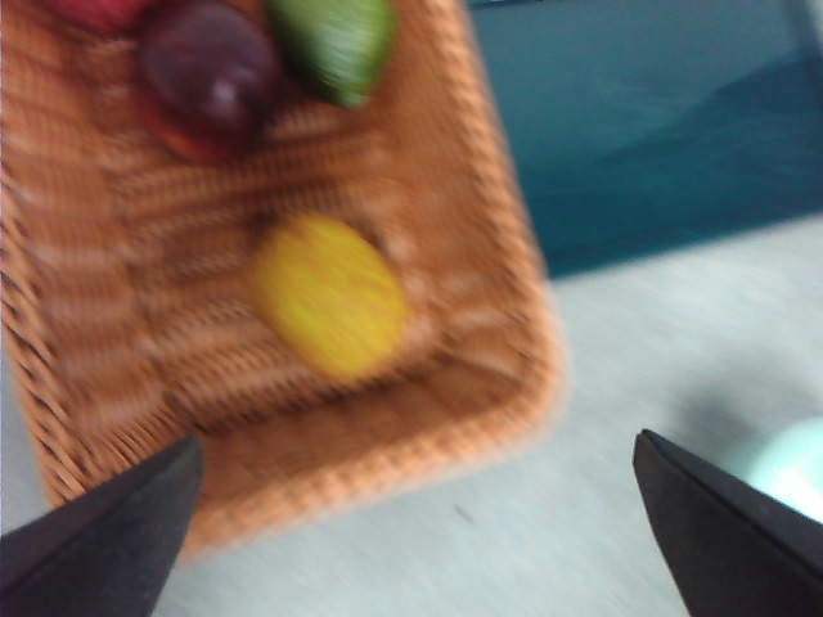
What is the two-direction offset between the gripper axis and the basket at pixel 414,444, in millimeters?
3 to the left, then 55 down
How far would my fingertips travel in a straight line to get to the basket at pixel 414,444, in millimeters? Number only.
102
